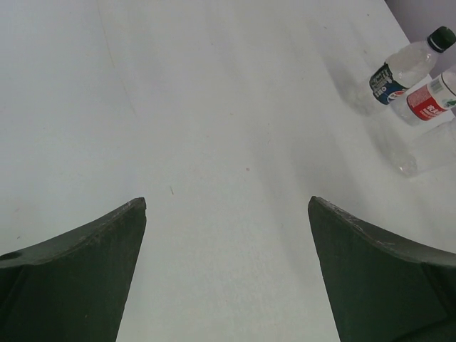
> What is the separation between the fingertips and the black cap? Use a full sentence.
The black cap is located 413 mm from the end effector's fingertips.
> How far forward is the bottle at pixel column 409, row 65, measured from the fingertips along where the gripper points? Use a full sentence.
The axial distance from the jaws to the bottle at pixel column 409, row 65 is 291 mm.
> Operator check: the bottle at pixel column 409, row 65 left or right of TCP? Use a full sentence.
Measured against the claw, the bottle at pixel column 409, row 65 lies right.
